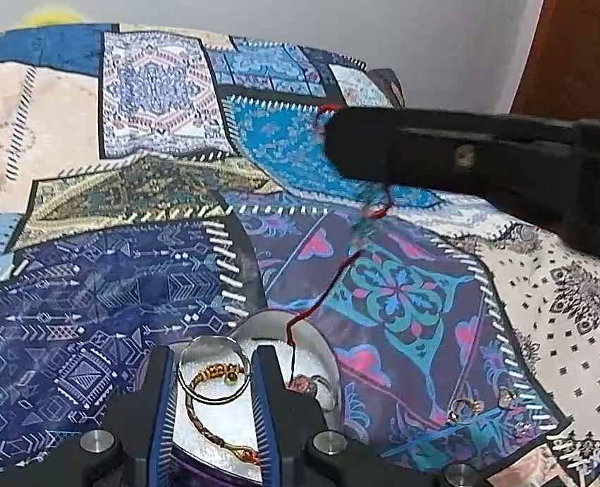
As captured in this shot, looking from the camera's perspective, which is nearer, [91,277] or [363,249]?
[91,277]

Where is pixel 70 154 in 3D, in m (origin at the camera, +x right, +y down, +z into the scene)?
(-0.257, -0.104, 0.436)

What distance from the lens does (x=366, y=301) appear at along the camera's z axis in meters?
0.275

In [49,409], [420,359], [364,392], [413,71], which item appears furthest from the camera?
[413,71]

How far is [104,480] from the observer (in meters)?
0.065

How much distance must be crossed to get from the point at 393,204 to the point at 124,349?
1.240 ft

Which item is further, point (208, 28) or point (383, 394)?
point (208, 28)

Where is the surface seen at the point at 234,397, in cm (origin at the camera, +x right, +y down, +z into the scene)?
(-2.9, 7.3, 19.4)

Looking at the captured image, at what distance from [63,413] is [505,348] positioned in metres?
0.303

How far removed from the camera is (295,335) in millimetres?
224

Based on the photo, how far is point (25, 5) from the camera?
3.159 feet

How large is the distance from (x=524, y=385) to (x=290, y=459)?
0.285 metres

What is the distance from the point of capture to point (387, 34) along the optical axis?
1581 millimetres

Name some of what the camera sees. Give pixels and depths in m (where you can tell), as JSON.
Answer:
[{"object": "dish", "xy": [303, 340], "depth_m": 0.222}, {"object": "silver ring", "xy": [215, 370]}]

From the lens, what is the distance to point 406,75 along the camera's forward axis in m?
1.754

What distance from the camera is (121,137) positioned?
19.36 inches

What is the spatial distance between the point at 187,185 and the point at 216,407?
210mm

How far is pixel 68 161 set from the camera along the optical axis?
42.5 cm
